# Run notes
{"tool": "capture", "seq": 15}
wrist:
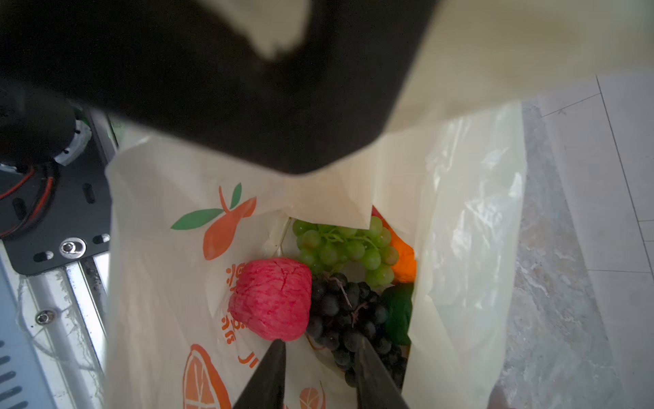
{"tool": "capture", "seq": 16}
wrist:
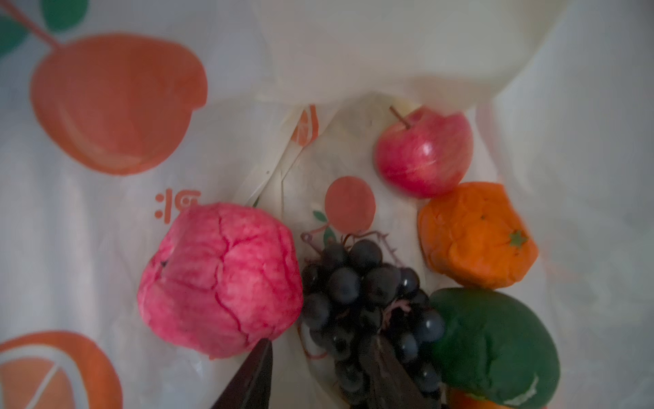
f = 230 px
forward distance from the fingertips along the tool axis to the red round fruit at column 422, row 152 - 99 millimeters
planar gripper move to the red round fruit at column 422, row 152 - right 72 millimeters and up 53 millimeters
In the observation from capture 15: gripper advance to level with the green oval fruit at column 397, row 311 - 100 millimeters
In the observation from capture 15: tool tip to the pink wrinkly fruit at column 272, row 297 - 90 millimeters
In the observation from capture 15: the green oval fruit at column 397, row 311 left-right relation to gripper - right
